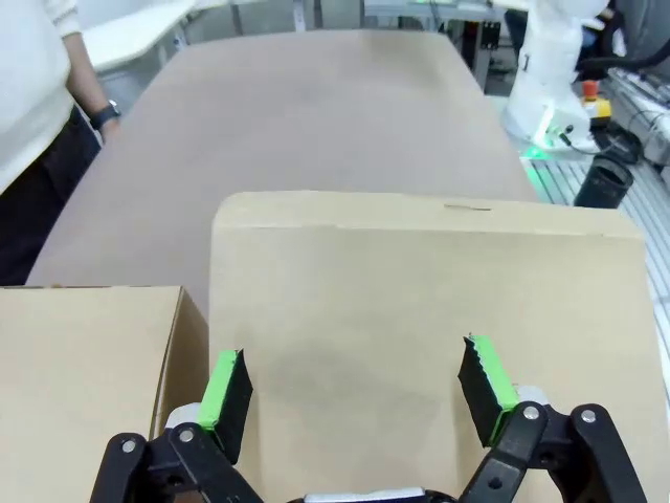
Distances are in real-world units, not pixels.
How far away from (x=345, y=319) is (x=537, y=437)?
106 millimetres

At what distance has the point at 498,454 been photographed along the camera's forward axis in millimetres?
77

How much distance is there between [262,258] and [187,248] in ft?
0.83

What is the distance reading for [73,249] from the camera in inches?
15.72

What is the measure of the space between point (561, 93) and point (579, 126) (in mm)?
76

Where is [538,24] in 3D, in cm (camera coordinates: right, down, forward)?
(34.9, -38.7, 47.1)

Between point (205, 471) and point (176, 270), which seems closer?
point (205, 471)

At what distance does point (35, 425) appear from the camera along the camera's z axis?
164 mm

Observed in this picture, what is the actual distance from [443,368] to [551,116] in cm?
60.2

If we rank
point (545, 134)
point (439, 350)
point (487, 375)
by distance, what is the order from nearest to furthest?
point (487, 375), point (439, 350), point (545, 134)

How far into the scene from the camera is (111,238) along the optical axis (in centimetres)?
41.2

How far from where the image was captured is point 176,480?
89 mm

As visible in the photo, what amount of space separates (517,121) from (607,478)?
0.68 meters

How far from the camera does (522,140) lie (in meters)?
0.60

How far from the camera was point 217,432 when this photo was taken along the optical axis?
0.330 ft

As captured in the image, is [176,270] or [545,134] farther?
[545,134]

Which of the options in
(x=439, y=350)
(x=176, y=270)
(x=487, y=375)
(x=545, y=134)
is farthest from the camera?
(x=545, y=134)

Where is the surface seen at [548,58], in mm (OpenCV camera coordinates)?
(370, -336, 496)

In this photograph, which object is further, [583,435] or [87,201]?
[87,201]

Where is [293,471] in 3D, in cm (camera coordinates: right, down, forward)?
(-1.5, 9.7, 15.6)

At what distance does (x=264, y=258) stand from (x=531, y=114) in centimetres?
61.4

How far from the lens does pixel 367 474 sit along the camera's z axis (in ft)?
0.50

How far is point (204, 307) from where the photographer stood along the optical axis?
0.34m
